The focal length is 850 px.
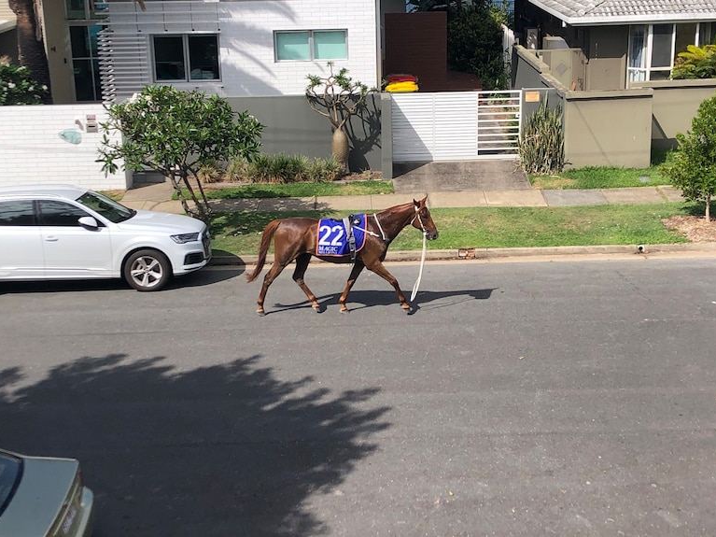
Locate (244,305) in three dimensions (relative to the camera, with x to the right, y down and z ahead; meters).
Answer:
(-1.64, 0.54, 12.24)

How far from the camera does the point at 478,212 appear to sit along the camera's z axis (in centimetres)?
1682

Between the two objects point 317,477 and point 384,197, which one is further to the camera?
point 384,197

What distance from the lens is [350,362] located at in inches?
388

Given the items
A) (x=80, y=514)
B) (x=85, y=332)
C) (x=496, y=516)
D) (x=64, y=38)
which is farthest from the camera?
(x=64, y=38)

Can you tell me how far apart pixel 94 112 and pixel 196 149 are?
14.8ft

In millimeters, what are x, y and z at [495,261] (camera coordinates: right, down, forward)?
(2337, -127, 14509)

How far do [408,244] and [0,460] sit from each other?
34.0 feet

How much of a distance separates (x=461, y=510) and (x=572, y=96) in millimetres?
14248

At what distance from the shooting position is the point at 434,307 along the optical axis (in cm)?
1182

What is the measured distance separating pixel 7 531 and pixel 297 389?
14.6ft

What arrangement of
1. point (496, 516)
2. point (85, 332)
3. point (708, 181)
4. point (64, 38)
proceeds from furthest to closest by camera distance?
1. point (64, 38)
2. point (708, 181)
3. point (85, 332)
4. point (496, 516)

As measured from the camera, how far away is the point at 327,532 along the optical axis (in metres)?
6.43

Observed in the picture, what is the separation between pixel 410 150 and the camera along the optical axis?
20771 mm

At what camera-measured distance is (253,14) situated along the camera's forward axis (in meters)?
21.6

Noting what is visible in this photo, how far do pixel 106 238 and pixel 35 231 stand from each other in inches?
41.6

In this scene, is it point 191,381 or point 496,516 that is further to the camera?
point 191,381

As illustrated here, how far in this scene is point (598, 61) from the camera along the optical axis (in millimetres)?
23354

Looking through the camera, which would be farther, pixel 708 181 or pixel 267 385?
pixel 708 181

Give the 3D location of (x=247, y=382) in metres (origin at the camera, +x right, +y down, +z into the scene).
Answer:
(-1.21, 1.25, 9.35)

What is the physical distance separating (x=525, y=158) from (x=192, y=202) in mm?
7505

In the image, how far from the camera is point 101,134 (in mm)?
19087

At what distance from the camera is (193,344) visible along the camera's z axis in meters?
10.6
